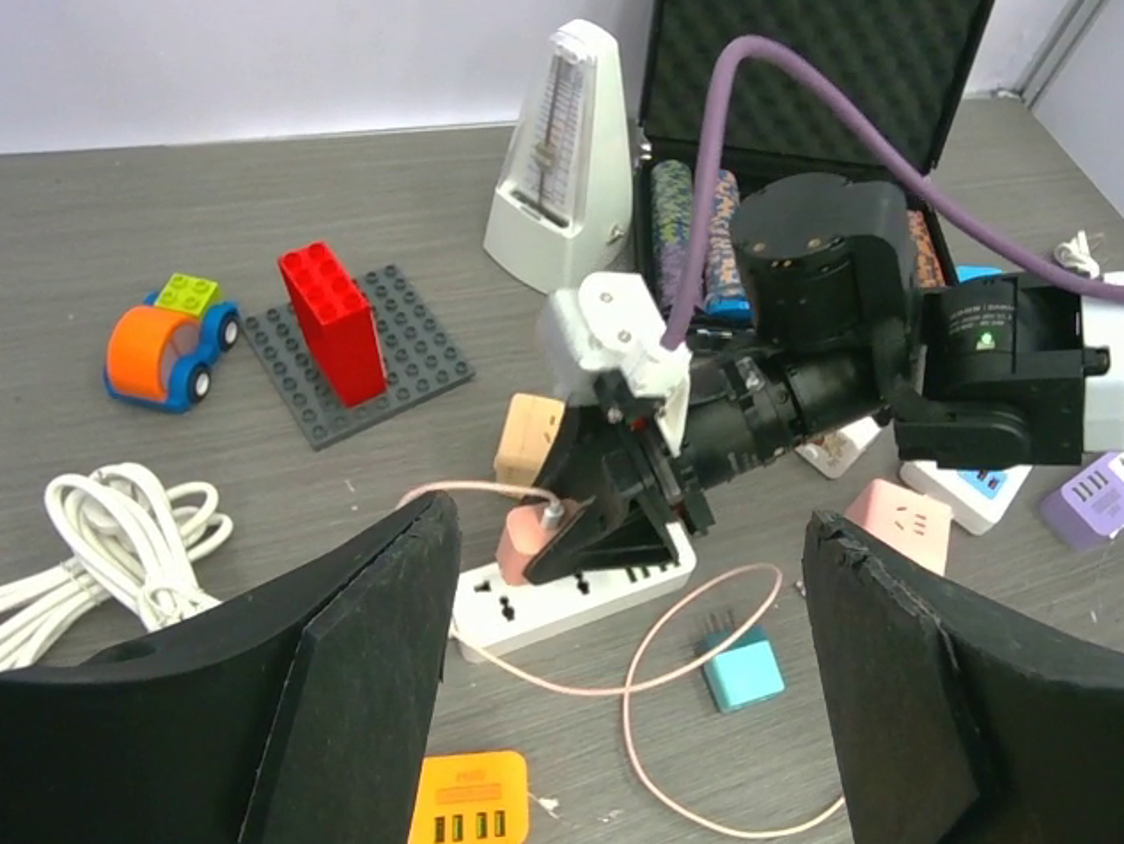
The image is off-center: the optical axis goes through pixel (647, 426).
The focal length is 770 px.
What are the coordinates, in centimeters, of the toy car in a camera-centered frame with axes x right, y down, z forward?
-31.8, -6.1, 51.0

